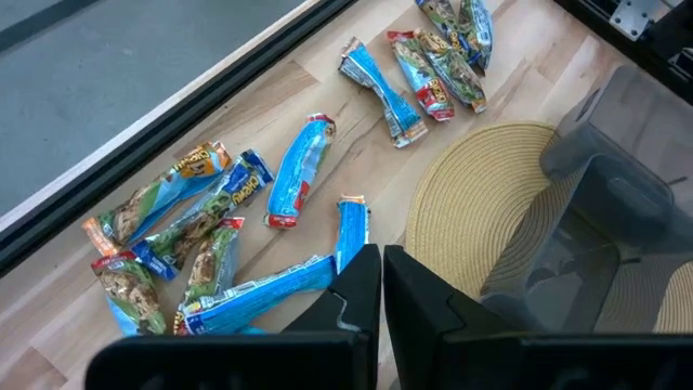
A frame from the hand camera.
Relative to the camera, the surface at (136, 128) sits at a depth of 33.3 cm.
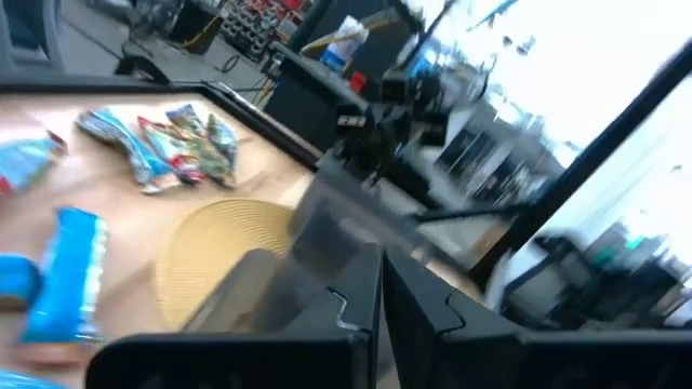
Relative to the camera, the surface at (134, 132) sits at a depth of 33.8 cm.
